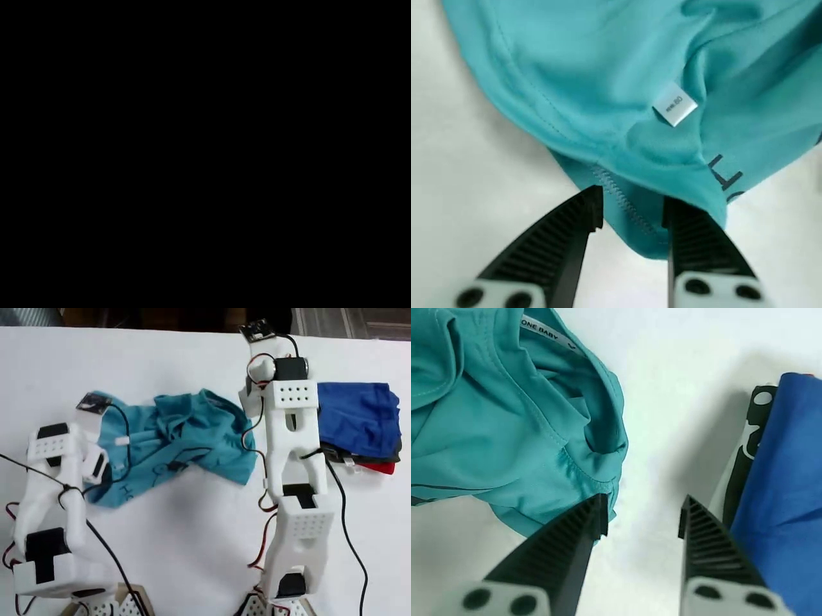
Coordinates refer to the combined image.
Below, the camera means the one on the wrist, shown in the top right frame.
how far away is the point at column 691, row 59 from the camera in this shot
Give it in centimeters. 13.2 centimeters
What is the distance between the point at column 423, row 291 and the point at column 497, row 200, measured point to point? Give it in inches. 3.6 inches
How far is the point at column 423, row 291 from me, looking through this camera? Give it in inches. 7.4 inches
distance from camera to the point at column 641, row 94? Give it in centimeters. 13.4 centimeters
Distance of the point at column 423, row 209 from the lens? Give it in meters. 0.168 meters
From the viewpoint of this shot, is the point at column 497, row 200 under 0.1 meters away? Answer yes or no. no
